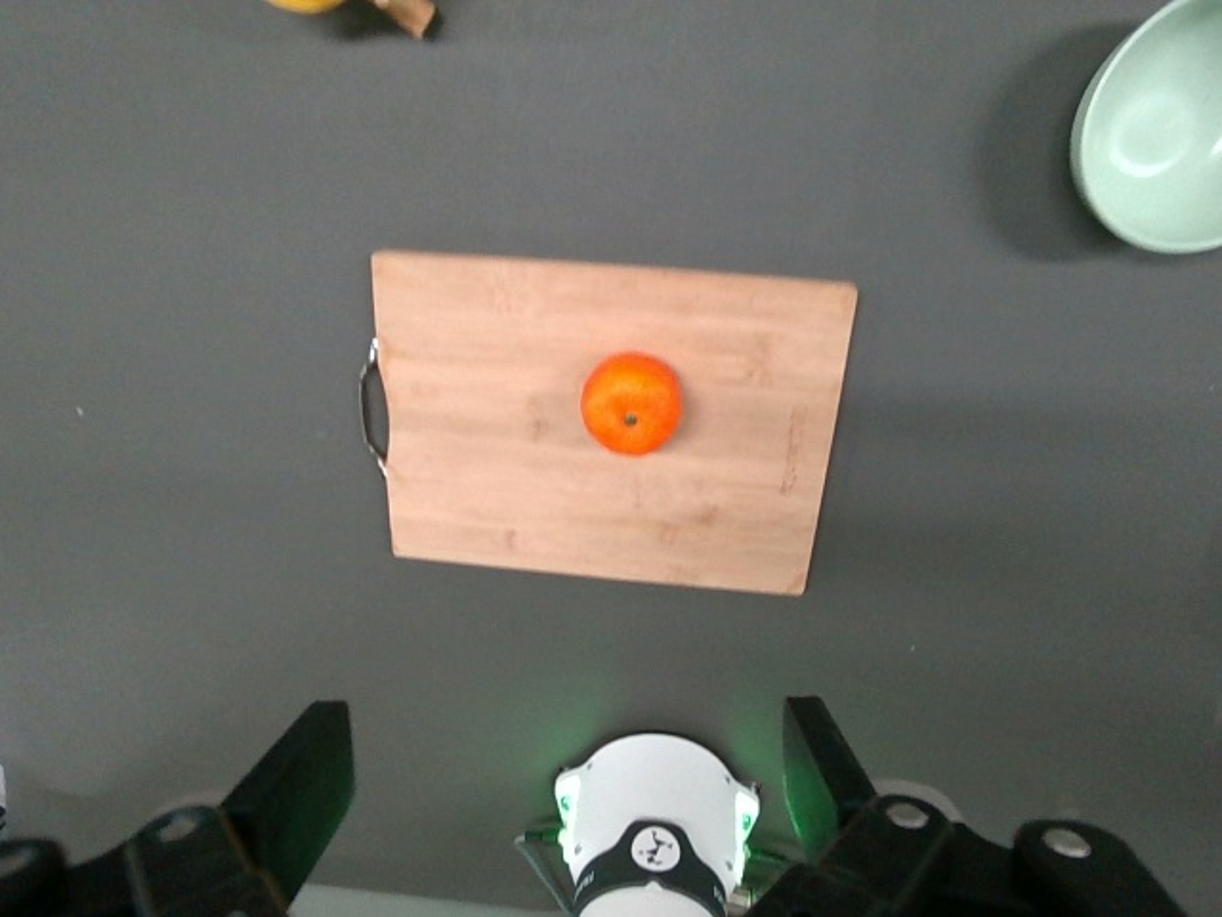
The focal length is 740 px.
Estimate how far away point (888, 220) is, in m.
0.48
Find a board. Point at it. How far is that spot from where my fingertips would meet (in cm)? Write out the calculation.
Where the fingertips would meet: at (570, 746), depth ≈ 16.4 cm
Board: at (497, 459), depth ≈ 55.8 cm
Forward = object depth - fingertip depth = 55.8 - 16.4 = 39.4 cm
Right of the fingertips ≈ -7.9 cm
Down from the fingertips ≈ -6.8 cm
Total distance = √(forward² + right² + down²) = √(39.4² + (-7.9)² + (-6.8)²) = 40.8 cm
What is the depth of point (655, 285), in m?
0.50
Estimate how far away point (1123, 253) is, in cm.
47.5
